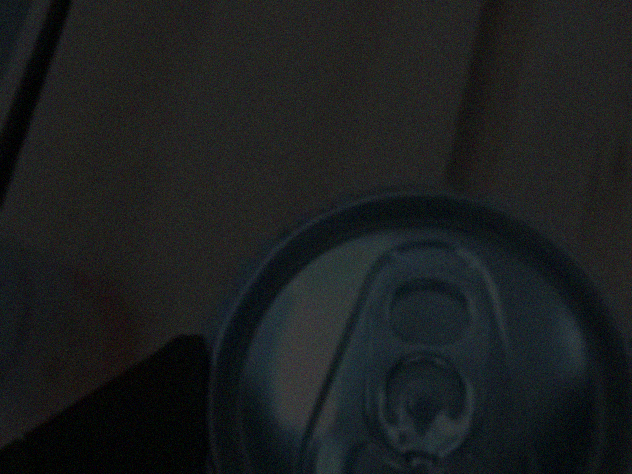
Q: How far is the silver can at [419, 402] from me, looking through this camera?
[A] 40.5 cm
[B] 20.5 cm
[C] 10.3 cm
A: [C] 10.3 cm
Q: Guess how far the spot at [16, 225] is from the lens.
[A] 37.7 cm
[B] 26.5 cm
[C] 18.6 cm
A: [A] 37.7 cm
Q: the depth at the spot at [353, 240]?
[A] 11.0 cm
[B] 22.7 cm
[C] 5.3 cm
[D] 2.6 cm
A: [A] 11.0 cm
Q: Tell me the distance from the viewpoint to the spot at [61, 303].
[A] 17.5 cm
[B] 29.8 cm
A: [B] 29.8 cm
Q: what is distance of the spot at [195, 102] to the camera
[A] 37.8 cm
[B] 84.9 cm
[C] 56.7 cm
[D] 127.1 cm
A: [A] 37.8 cm
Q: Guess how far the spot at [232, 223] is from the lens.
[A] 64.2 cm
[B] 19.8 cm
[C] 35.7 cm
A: [C] 35.7 cm
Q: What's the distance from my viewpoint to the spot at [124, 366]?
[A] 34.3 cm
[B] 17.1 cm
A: [A] 34.3 cm
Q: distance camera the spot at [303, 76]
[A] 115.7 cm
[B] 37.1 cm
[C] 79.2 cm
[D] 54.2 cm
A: [B] 37.1 cm
